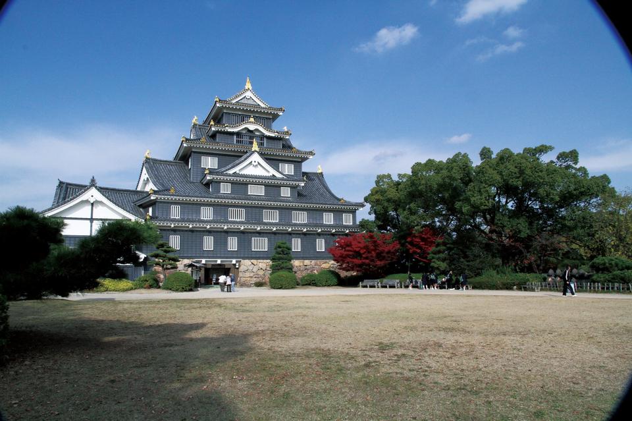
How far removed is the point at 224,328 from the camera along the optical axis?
12781 millimetres

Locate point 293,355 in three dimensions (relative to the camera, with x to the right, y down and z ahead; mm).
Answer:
(-454, 2894, 9008)

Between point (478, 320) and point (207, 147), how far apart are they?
33.9 meters

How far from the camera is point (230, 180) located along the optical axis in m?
40.4

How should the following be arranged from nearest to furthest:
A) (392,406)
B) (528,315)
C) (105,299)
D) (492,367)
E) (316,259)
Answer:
(392,406) < (492,367) < (528,315) < (105,299) < (316,259)

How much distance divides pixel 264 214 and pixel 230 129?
976 centimetres

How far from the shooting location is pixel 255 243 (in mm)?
39312

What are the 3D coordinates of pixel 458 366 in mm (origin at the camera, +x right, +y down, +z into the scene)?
(2515, 2753, 7953)

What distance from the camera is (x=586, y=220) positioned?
3180 centimetres

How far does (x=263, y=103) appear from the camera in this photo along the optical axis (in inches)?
1863

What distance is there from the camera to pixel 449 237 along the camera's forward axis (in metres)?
35.3

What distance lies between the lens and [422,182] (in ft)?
116

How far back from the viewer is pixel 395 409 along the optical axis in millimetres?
5805

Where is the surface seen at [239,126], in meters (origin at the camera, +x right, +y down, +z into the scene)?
(-7.59, -8.28, 44.62)

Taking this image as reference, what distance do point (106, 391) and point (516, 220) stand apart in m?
30.0

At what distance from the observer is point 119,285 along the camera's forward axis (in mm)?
29469

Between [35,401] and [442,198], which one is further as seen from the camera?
[442,198]

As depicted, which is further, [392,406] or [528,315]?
[528,315]

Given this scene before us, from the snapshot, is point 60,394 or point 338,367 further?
point 338,367

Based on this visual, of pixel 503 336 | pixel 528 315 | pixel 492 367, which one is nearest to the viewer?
pixel 492 367

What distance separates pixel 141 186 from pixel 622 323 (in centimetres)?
4362

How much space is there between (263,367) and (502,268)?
28.2 m

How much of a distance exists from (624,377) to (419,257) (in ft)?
98.4
